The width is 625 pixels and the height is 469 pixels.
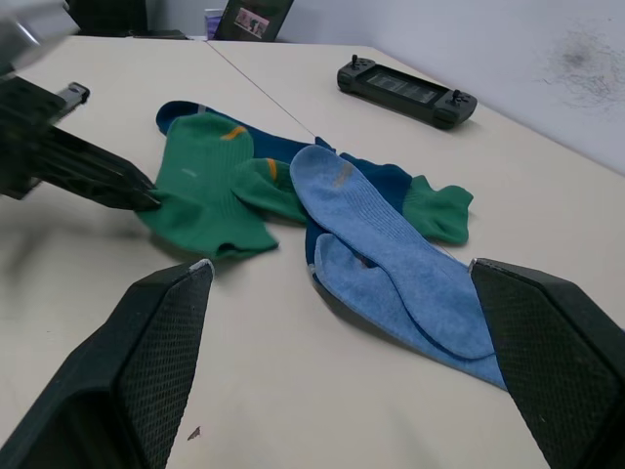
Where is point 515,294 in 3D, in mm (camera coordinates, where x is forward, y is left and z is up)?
(82, -44, -13)

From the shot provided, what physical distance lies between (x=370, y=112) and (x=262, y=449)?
485 mm

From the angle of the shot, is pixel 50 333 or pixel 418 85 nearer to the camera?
pixel 50 333

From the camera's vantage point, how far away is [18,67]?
7.97 inches

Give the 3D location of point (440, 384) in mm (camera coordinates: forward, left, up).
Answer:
(220, -76, -88)

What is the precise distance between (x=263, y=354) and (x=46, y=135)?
0.179 meters

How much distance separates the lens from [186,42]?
66.5cm

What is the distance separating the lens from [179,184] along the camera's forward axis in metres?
0.309

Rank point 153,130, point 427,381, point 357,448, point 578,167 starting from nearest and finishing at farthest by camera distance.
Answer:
point 357,448 → point 427,381 → point 153,130 → point 578,167

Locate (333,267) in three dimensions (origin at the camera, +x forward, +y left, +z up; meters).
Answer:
(0.260, -0.016, -0.023)

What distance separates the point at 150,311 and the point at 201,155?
30.9cm

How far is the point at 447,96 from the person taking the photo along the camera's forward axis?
21.93 inches

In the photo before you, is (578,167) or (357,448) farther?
(578,167)

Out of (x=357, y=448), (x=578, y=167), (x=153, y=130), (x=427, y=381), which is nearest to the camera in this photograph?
(x=357, y=448)

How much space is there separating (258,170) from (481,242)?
0.688 feet

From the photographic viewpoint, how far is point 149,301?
71 mm

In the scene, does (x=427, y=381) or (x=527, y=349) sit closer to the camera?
(x=527, y=349)

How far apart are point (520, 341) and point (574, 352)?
0.016m

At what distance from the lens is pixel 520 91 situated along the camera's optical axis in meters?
0.638

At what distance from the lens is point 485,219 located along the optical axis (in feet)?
1.239

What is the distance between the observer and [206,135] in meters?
0.383

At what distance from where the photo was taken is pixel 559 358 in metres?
0.068

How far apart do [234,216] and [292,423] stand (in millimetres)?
158
